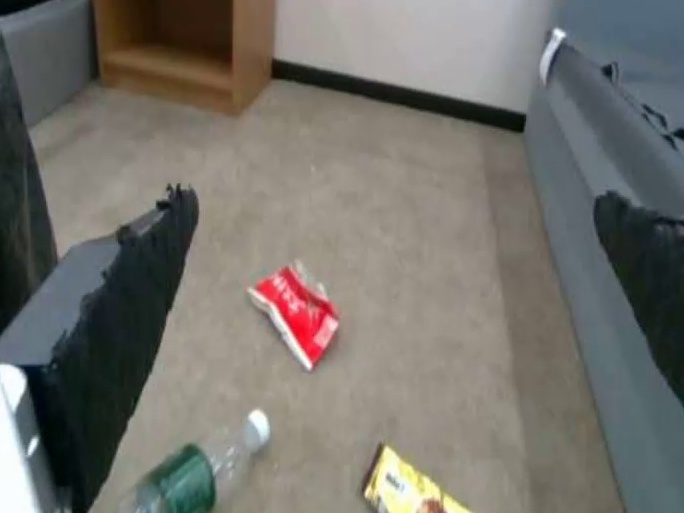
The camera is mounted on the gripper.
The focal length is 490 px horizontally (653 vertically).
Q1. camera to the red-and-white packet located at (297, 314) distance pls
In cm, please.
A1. 74.9 centimetres

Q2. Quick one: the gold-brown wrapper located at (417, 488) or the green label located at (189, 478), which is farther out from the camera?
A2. The gold-brown wrapper

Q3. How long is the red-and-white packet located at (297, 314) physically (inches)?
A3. 6.0 inches

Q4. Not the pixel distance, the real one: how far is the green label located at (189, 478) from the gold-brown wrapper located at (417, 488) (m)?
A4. 0.253 metres

